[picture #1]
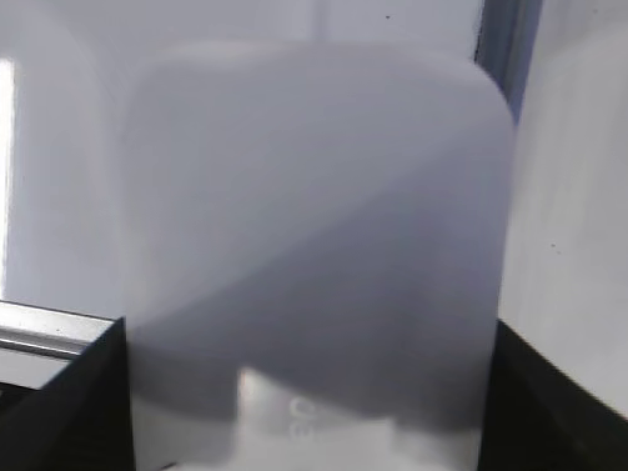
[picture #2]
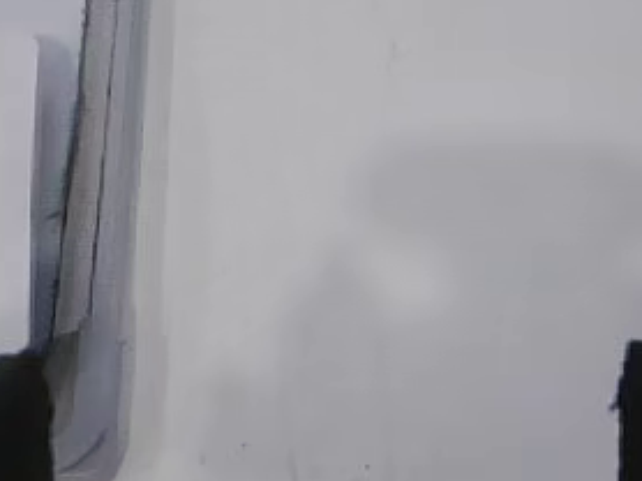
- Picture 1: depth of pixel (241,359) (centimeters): 10.2
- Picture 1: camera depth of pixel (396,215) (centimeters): 9.8
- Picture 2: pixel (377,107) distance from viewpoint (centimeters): 39.4
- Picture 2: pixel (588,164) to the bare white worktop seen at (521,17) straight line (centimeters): 7.1
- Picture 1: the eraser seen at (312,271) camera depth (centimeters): 9.9
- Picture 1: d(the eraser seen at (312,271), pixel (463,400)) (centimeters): 3.4
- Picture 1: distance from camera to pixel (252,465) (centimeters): 10.6
